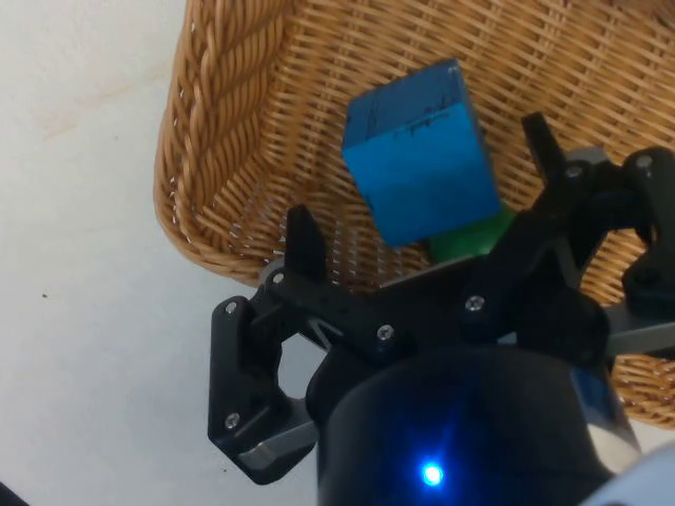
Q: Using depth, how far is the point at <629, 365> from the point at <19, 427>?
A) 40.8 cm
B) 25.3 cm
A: A
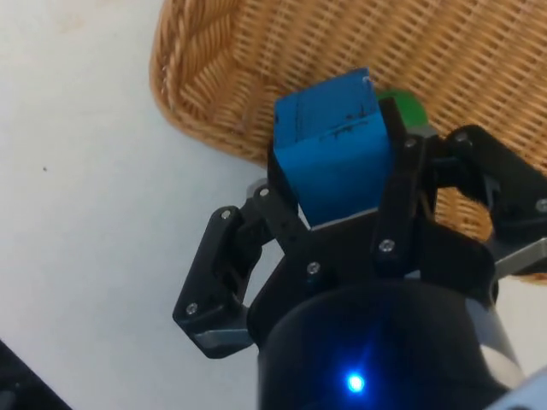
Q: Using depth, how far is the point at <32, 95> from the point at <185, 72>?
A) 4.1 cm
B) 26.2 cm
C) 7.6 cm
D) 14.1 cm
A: D
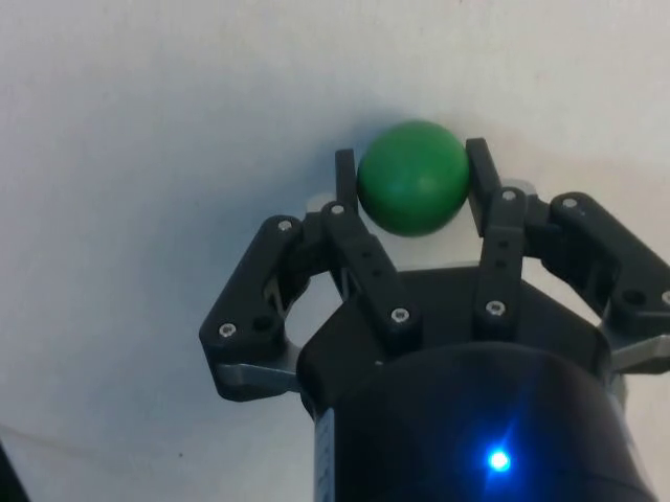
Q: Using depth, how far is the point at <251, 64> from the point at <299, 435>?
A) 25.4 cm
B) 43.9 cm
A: A
